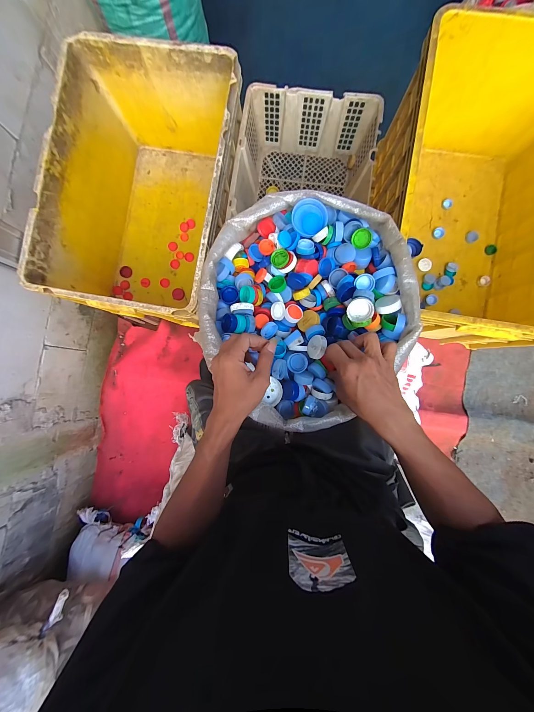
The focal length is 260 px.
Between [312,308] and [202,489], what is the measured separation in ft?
1.05

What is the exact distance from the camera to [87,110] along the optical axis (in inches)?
26.24

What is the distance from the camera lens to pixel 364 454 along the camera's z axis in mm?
555

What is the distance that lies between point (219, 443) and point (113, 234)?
86.3 cm

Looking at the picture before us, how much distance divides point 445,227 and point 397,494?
777 millimetres

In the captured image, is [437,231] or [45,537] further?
[45,537]

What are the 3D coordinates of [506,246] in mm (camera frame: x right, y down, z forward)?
(701, -321, 755)

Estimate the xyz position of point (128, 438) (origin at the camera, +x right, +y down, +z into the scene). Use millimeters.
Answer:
(-735, 440, 1370)

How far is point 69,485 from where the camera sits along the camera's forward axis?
119.4 cm

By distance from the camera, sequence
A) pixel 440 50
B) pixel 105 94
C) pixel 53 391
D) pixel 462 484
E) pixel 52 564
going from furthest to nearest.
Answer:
pixel 52 564, pixel 53 391, pixel 105 94, pixel 440 50, pixel 462 484

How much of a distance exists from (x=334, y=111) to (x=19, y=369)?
1.26 metres

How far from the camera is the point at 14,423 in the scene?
0.89 metres

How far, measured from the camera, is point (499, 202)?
78.6 cm

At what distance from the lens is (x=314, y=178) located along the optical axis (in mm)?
818

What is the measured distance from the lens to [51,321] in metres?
0.96

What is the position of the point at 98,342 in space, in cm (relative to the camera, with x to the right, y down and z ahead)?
(-79.4, -6.4, 121.4)

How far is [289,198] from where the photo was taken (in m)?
0.43

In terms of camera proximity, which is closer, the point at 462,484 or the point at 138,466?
the point at 462,484

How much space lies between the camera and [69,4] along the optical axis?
83.5cm

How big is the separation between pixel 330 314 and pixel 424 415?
108.4 centimetres

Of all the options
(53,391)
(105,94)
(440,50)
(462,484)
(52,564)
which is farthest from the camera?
(52,564)

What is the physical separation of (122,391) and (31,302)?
0.58 metres

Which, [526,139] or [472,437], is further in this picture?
[472,437]
